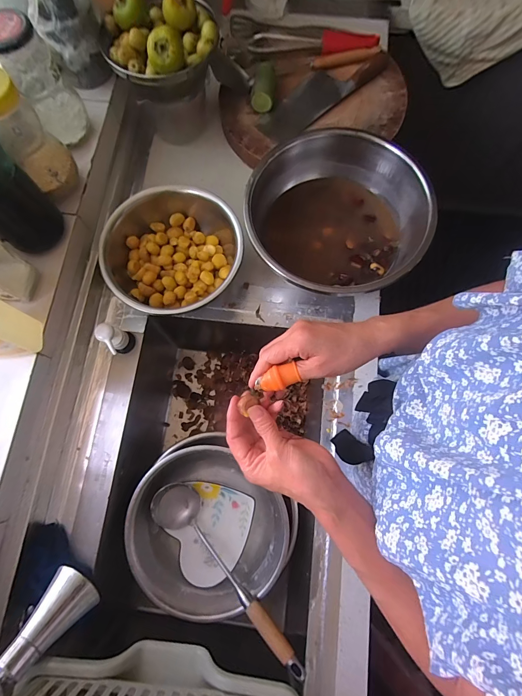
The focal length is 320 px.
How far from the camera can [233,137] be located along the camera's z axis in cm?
68.9

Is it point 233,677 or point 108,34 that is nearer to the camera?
point 233,677

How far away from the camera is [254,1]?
822 mm

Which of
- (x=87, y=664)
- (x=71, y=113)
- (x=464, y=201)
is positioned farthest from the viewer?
(x=464, y=201)

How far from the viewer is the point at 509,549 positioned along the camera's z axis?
0.184 meters

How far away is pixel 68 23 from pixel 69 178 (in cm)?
23.4

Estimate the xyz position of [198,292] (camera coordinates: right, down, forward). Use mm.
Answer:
(-114, -100, 598)

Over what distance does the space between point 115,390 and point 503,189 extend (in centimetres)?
157.1

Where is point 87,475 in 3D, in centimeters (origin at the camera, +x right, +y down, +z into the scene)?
(-30.8, 22.7, 56.1)

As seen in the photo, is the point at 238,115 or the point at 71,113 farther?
the point at 238,115

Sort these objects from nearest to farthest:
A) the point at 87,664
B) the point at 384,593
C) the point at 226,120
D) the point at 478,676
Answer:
the point at 478,676
the point at 384,593
the point at 87,664
the point at 226,120

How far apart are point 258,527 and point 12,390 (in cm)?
52.3

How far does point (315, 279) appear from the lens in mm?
618

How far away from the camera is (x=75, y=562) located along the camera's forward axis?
1.672ft

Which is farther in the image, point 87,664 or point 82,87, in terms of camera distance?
point 82,87

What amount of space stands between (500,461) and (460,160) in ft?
4.554

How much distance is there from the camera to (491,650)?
19.4 cm

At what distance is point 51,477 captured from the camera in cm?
55.3

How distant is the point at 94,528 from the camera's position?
531 millimetres

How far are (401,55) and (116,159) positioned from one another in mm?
846

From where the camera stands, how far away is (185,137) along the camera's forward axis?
0.703m

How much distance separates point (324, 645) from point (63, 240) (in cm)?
76.7

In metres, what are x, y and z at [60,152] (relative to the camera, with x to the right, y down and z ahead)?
(-0.325, -0.314, 0.530)
